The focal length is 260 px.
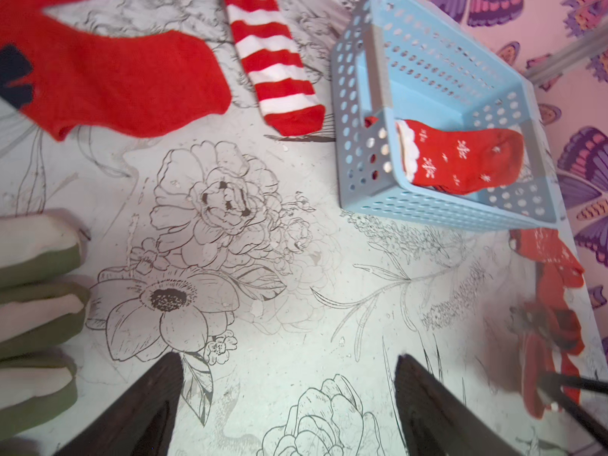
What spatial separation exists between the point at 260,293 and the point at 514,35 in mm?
788

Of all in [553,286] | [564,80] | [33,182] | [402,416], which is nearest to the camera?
[402,416]

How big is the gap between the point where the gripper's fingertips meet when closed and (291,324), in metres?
0.124

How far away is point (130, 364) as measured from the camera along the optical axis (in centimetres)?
15.8

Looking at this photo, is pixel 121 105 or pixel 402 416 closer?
pixel 402 416

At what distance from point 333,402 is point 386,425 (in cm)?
6.3

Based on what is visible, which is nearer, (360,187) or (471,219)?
(360,187)

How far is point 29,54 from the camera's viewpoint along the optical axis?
14.0cm

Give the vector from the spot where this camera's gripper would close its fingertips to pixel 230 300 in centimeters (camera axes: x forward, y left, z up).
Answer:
(10.1, 5.2, -0.3)

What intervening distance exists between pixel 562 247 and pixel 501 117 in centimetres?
28.1

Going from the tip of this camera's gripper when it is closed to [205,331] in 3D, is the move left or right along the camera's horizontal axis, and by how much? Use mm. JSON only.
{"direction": "left", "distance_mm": 67}

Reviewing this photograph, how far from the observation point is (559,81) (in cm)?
66.7

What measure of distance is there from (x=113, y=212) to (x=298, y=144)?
17.0 cm

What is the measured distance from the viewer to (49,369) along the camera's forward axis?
0.130 metres

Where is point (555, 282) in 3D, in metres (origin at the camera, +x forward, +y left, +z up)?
(0.466, -0.431, -0.087)

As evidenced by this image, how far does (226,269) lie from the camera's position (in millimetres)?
200

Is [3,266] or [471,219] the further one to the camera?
[471,219]

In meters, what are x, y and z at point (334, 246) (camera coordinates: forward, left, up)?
(0.257, -0.030, -0.017)

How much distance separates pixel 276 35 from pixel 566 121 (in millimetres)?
765

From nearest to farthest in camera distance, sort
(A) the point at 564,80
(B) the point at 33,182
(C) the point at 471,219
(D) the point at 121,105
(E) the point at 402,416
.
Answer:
(E) the point at 402,416, (B) the point at 33,182, (D) the point at 121,105, (C) the point at 471,219, (A) the point at 564,80

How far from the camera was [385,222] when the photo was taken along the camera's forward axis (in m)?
0.302

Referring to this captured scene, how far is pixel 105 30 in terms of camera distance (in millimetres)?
191

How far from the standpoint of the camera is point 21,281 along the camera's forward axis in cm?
13.3

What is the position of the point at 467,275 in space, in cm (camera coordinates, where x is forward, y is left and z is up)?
(35.9, -21.9, -5.9)

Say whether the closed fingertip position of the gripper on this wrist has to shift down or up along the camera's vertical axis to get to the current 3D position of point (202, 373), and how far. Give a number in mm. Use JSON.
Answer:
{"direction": "down", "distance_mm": 47}

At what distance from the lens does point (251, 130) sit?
23.7 centimetres

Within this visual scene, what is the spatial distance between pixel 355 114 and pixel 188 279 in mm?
207
